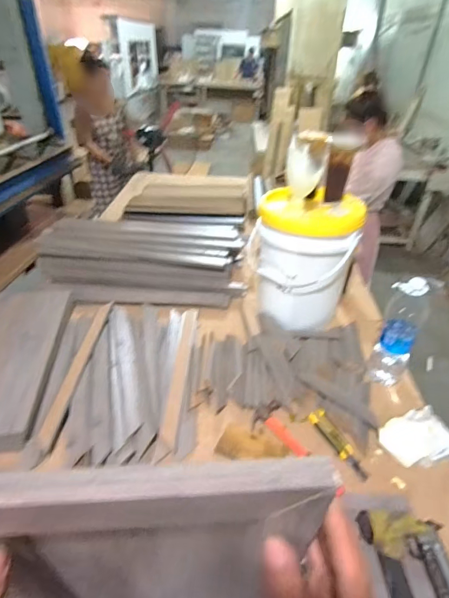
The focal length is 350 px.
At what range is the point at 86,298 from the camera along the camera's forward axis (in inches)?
45.42

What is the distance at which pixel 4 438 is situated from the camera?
2.401 ft

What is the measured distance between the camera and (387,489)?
735mm

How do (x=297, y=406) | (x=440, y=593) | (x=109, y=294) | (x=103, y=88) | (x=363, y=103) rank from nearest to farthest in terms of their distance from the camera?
(x=440, y=593) → (x=297, y=406) → (x=109, y=294) → (x=363, y=103) → (x=103, y=88)

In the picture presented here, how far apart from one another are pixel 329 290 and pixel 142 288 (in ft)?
2.046

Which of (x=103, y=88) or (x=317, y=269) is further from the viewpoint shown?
(x=103, y=88)

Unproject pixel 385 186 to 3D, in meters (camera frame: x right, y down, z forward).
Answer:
(0.752, -0.525, 1.638)

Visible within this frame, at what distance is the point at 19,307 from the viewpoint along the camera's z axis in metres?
1.093

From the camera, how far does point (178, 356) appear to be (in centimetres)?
99.7

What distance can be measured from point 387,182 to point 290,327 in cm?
99.6

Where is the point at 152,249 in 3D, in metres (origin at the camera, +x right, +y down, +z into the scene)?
(-0.267, -0.185, 1.311)

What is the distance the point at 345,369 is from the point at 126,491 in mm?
871

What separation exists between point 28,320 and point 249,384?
0.676 metres

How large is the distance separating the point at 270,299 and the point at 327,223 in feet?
1.004

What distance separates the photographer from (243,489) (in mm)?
192

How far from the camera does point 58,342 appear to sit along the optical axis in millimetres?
1002

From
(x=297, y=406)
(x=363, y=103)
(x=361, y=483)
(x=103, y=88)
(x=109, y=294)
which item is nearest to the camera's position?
(x=361, y=483)

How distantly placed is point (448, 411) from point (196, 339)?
1762 millimetres

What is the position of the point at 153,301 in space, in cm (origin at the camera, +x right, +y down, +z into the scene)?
(-23.9, 1.0, 118.2)

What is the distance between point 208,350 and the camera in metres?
1.012

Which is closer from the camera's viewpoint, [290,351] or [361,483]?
[361,483]

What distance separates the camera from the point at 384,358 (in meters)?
0.982

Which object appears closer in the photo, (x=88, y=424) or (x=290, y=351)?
(x=88, y=424)
